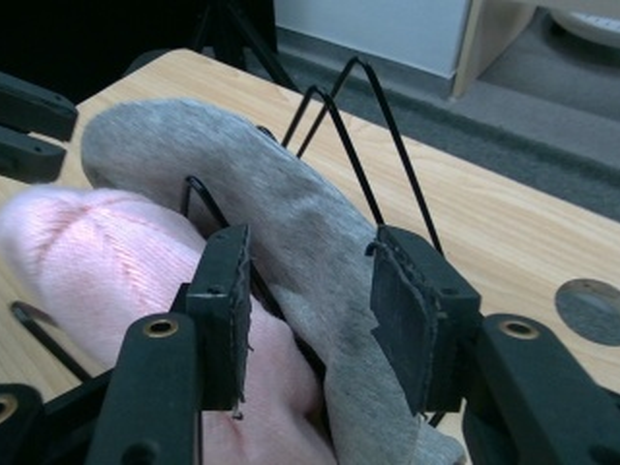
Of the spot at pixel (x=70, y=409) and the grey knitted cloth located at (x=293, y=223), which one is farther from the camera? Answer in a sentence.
Of the grey knitted cloth located at (x=293, y=223) and the spot at pixel (x=70, y=409), the more distant from the viewpoint is the grey knitted cloth located at (x=293, y=223).
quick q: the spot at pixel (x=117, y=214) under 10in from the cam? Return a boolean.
True
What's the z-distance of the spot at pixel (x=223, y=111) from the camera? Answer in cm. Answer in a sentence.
The spot at pixel (x=223, y=111) appears at a camera distance of 13.3cm.
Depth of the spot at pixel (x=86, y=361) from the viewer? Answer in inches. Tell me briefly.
The spot at pixel (x=86, y=361) is at a depth of 11.2in.
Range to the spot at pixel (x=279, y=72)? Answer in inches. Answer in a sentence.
The spot at pixel (x=279, y=72) lies at roughly 55.4in from the camera.
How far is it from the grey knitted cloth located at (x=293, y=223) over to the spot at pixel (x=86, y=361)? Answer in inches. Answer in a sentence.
As the crow flies, the grey knitted cloth located at (x=293, y=223) to the spot at pixel (x=86, y=361) is 9.2in.
